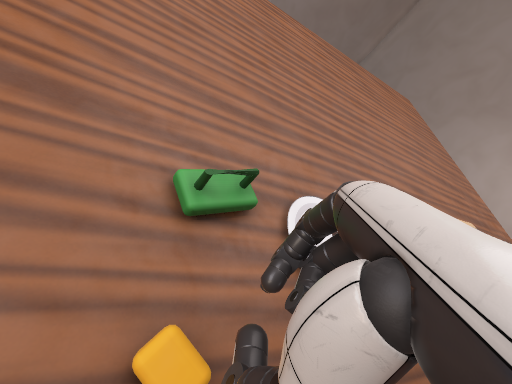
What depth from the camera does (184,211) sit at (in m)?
0.322

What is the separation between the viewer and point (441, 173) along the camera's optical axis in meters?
1.159

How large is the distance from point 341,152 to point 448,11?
4.210 metres

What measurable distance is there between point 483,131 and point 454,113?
39.8 cm

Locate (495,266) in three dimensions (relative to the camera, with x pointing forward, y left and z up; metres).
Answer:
(0.072, -0.063, -0.020)

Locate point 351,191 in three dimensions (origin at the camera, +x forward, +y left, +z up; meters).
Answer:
(0.148, -0.051, 0.000)

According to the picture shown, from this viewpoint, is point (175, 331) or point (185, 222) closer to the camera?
point (175, 331)

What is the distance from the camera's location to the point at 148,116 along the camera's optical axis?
15.18 inches

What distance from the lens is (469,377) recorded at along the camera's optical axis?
0.064 metres

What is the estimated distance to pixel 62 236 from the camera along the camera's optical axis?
0.806 ft

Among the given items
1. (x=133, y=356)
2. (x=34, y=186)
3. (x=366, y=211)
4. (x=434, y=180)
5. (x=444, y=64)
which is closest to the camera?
(x=366, y=211)

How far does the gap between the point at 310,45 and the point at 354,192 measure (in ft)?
3.715

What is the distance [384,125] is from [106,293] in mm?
1094

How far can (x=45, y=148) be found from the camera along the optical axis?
0.919 feet

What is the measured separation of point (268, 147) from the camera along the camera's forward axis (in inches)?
20.31

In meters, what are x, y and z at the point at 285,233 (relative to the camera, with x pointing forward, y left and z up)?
(0.412, -0.044, -0.062)

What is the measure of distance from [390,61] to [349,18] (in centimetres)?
86.6

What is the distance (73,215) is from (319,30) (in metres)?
4.512

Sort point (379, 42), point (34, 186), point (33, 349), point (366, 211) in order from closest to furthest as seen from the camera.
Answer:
point (366, 211) < point (33, 349) < point (34, 186) < point (379, 42)

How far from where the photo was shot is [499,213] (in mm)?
2736

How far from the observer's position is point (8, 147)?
10.27 inches

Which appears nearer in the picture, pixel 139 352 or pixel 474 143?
pixel 139 352

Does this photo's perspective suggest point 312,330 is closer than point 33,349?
Yes
